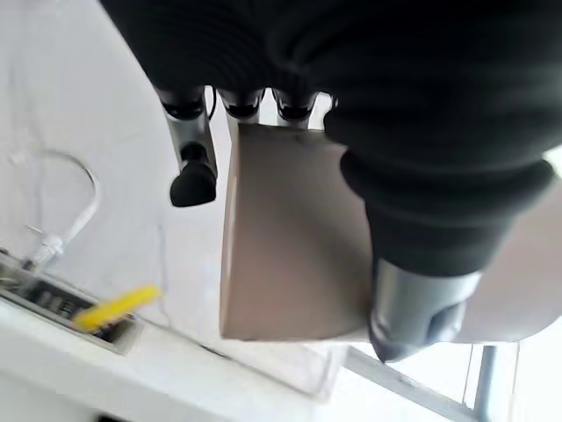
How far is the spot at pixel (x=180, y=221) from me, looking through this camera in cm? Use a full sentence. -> Seen from the camera, the spot at pixel (x=180, y=221) lies at a depth of 88.6 cm.
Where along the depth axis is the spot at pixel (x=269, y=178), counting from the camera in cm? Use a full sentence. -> The picture puts the spot at pixel (x=269, y=178) at a depth of 9.4 cm.
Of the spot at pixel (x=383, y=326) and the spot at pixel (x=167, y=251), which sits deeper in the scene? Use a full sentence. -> Of the spot at pixel (x=383, y=326) and the spot at pixel (x=167, y=251), the one farther from the camera is the spot at pixel (x=167, y=251).
